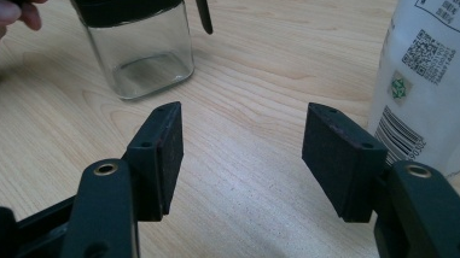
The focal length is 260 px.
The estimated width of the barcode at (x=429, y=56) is 0.7 inches.
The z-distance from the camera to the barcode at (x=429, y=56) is 4.0 inches.
